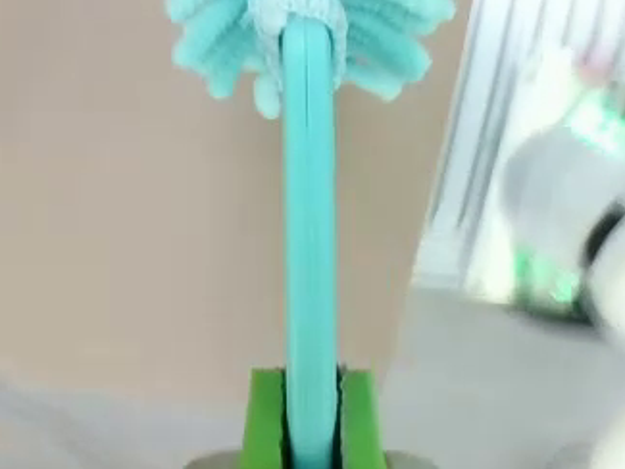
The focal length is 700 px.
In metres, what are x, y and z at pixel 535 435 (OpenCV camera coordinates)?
(0.566, 0.511, 1.666)

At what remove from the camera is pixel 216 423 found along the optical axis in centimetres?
163.5

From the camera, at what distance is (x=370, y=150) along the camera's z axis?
51.2 cm

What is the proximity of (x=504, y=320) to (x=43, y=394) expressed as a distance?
1111 millimetres

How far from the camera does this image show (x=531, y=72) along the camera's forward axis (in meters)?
0.628

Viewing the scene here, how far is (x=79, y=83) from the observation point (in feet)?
1.566

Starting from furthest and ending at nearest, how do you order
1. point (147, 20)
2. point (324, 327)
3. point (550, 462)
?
point (550, 462) > point (147, 20) > point (324, 327)

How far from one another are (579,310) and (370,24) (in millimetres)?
592

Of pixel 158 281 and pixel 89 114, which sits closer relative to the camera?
pixel 89 114

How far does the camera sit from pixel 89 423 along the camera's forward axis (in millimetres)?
1626

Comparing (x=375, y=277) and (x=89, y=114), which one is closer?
(x=89, y=114)

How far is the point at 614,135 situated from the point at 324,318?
0.545 metres

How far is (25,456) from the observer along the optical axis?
166.0cm

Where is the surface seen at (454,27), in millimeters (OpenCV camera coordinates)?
(102, -147, 478)

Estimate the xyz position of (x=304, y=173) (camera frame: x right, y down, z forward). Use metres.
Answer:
(-0.001, -0.011, 0.126)

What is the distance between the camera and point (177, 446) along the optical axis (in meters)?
1.658

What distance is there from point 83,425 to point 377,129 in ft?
4.574

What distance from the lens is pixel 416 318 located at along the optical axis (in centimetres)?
152.2

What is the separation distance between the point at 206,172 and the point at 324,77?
393mm

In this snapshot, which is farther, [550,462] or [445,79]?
[550,462]

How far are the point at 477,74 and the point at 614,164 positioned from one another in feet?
0.517

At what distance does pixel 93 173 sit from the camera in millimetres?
504

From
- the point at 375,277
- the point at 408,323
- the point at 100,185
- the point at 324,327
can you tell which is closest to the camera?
the point at 324,327
